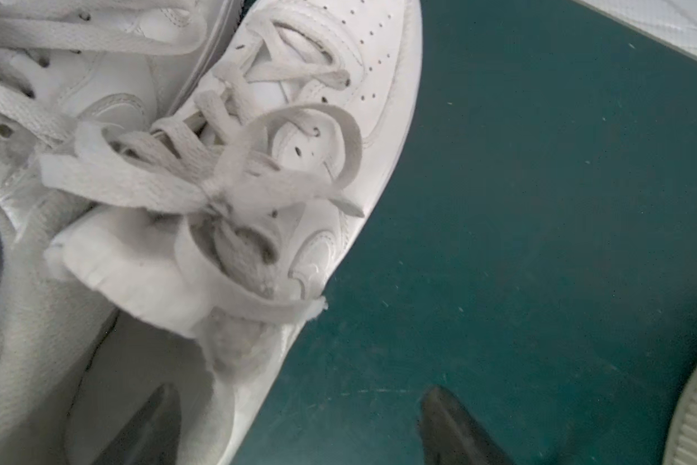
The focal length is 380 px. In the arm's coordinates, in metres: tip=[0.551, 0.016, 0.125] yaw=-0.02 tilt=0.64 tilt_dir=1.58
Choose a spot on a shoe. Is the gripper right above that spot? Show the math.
Shoe: pixel (100, 40)
Where the gripper would land: (308, 340)
Gap right in the picture: about -0.075 m
Gap up in the picture: about 0.114 m
Picture right, in the arm's axes = (cos(yaw), sin(yaw)) = (cos(-0.02), sin(-0.02)) = (1.000, -0.020)
Picture up, in the arm's axes = (-sin(yaw), cos(yaw)) = (0.020, 1.000)
Move = gap right * picture right + gap up * picture up = -0.075 * (1.000, -0.020) + 0.114 * (0.020, 1.000) = (-0.073, 0.116) m
Goal = tip + move = (0.551, 0.016) + (-0.073, 0.116) = (0.478, 0.132) m
Length of the move = sqrt((-0.073)^2 + 0.116^2) = 0.137 m
Lined up (within 0.02 m)? 0.137 >= 0.02, so no
